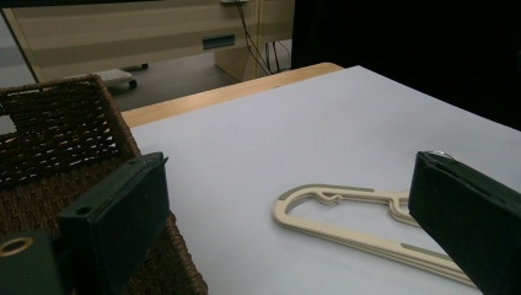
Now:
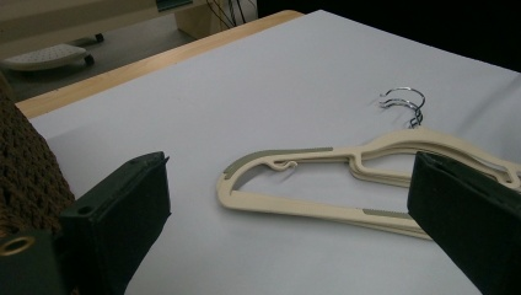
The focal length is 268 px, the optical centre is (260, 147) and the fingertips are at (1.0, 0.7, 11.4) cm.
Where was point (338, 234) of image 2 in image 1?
[379, 263]
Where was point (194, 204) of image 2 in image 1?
[252, 220]
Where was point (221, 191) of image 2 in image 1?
[277, 208]
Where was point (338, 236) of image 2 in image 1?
[379, 265]
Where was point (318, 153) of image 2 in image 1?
[361, 192]
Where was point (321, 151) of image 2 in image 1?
[363, 191]
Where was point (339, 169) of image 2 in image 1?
[380, 209]
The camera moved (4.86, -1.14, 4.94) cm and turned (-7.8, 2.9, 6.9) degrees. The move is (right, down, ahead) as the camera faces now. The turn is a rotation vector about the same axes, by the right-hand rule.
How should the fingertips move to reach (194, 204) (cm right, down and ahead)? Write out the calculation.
In image 1: (252, 220)
Lens distortion: small
Without the rotation = (252, 220) rotated by (7.8, -2.9, -6.9) degrees = (245, 183)
Parallax in x = 245 - 194 = 51 px
Pixels from centre = 245 - 260 = -15 px
Depth = (focal length × move right - pixels from centre × move ahead) / parallax = (268 × 4.86 - (-15) × 4.94) / 51 = (1302.48 - (-74.1)) / 51 = 1376.58 / 51 = 27.0 cm
Right of the camera = (x - centre x) × depth / focal length = (194 - 260) × 27.0 / 268 = -6.6 cm
Down from the camera = (y - centre y) × depth / focal length = (204 - 147) × 27.0 / 268 = 5.7 cm
From the fingertips = (right, down, depth) - fingertips = (-6.6, 5.7, 27.0) - (1.0, 0.7, 11.4) = (-7.6, 5.0, 15.6) cm
If I closed now, would that point be between the fingertips? no
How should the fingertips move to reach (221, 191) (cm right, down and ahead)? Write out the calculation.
In image 1: (277, 208)
Lens distortion: small
Without the rotation = (277, 208) rotated by (7.8, -2.9, -6.9) degrees = (268, 169)
Parallax in x = 268 - 221 = 47 px
Pixels from centre = 268 - 260 = 8 px
Depth = (focal length × move right - pixels from centre × move ahead) / parallax = (268 × 4.86 - 8 × 4.94) / 47 = (1302.48 - 39.52) / 47 = 1262.96 / 47 = 26.9 cm
Right of the camera = (x - centre x) × depth / focal length = (221 - 260) × 26.9 / 268 = -3.9 cm
Down from the camera = (y - centre y) × depth / focal length = (191 - 147) × 26.9 / 268 = 4.4 cm
From the fingertips = (right, down, depth) - fingertips = (-3.9, 4.4, 26.9) - (1.0, 0.7, 11.4) = (-4.9, 3.7, 15.5) cm
If I closed now, would that point be between the fingertips? no
